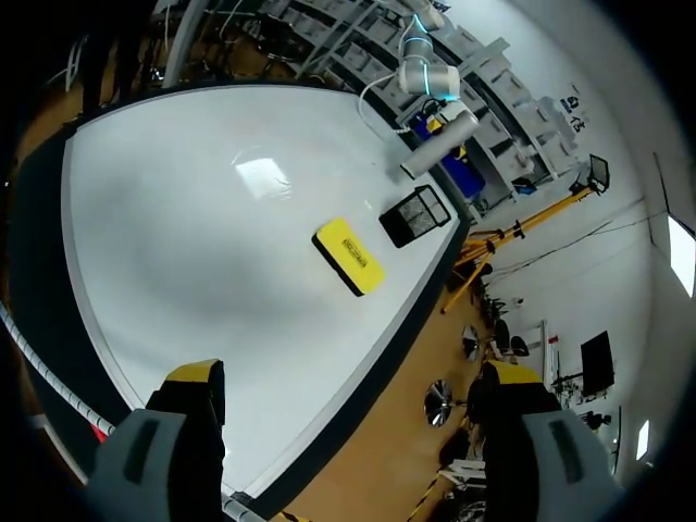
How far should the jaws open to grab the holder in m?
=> about 0.073m
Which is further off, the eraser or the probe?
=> the probe
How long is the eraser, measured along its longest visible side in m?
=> about 0.112m
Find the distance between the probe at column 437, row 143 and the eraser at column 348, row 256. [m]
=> about 0.286m
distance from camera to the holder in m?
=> about 0.381m
